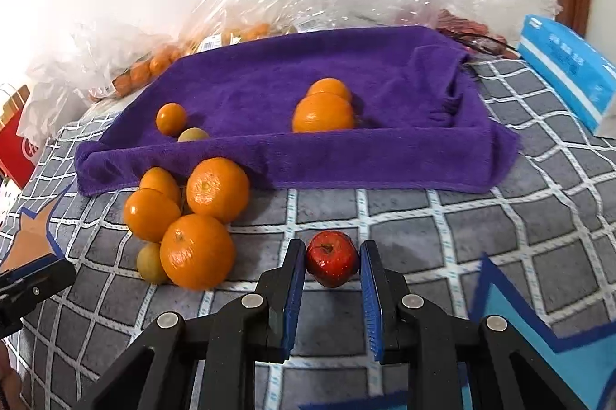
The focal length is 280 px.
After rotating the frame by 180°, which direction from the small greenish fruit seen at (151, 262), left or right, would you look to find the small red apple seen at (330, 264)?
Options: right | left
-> left
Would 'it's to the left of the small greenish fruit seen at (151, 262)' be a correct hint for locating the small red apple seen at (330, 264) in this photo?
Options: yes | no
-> no
